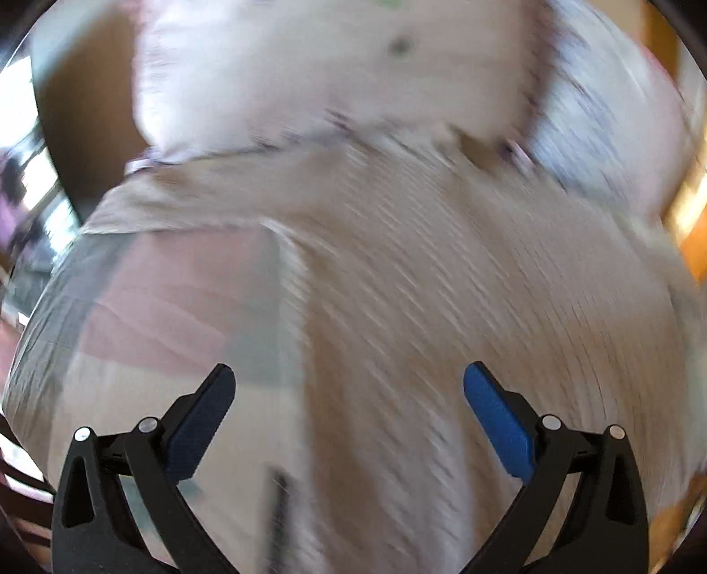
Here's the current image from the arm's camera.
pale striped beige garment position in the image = column 441, row 275
